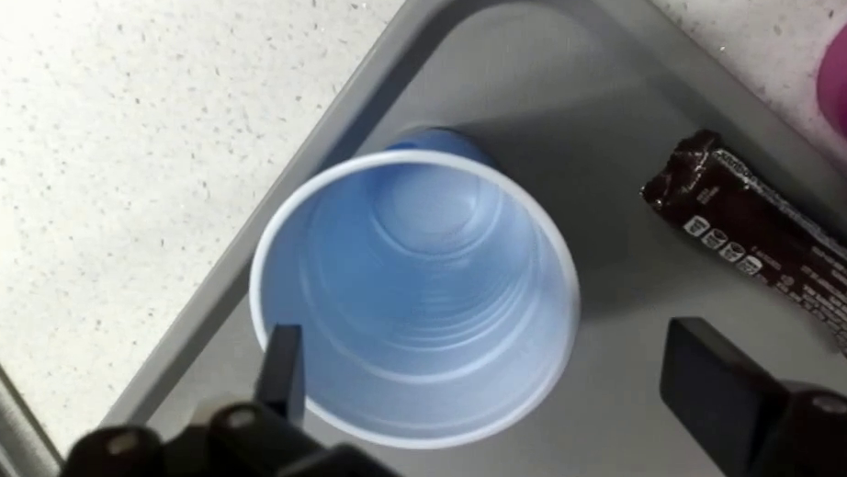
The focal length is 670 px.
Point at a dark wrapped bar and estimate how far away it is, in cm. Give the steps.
Position in the image: (783, 249)
Edge pixels: (762, 283), (811, 221)
Size in pixels = sqrt((811 - 762)**2 + (283 - 221)**2) = 79 px
True size ~ 2.9 cm
Distance from the camera = focal length * true size / size in pixels = 670 * 2.9 / 79 = 24.6 cm
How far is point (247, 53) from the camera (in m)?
0.286
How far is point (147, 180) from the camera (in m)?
0.319
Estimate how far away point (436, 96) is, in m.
0.278
